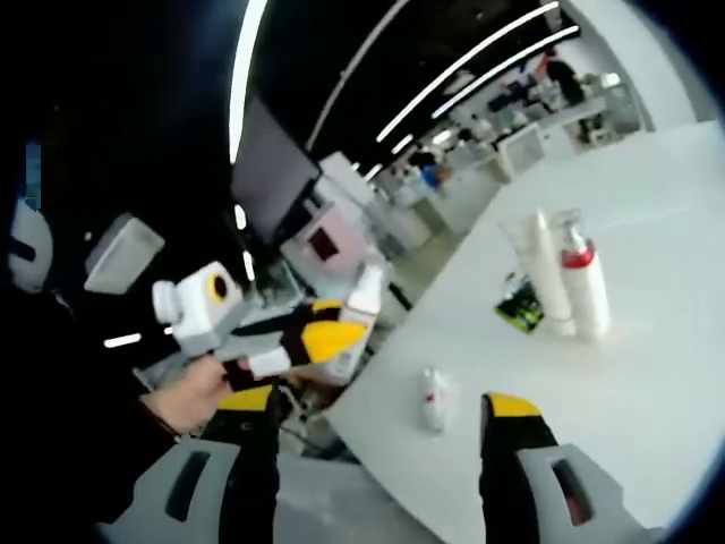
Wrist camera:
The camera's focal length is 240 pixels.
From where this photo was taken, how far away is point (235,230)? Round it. 121 cm
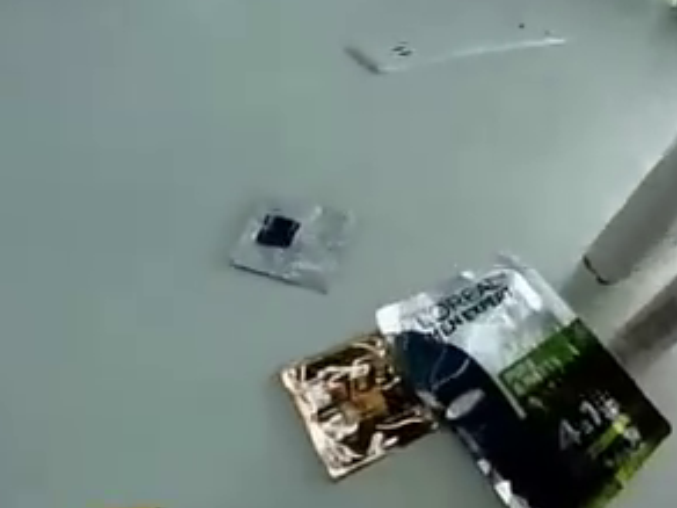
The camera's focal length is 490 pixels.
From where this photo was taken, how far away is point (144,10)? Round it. 47 cm
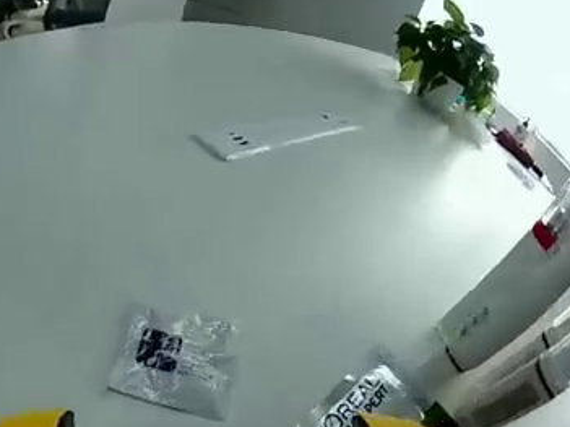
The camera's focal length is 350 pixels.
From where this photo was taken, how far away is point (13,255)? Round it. 17 cm
